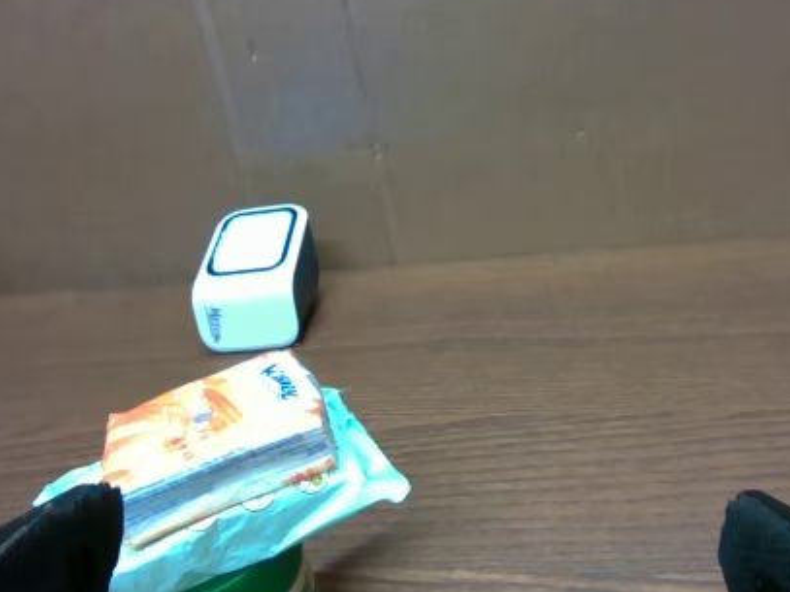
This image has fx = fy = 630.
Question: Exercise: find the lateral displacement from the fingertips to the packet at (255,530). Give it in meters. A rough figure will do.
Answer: 0.06 m to the left

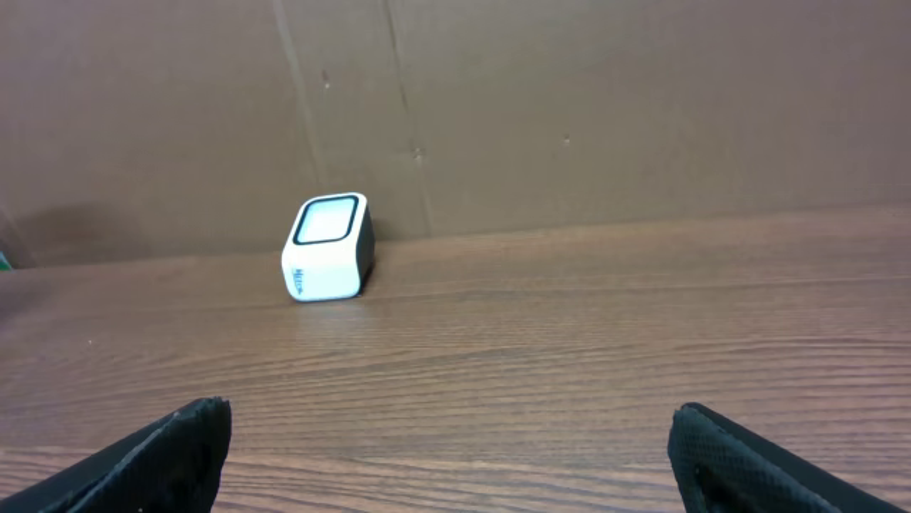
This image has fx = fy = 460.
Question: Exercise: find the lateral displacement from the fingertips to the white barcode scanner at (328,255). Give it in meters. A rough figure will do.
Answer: 0.14 m to the left

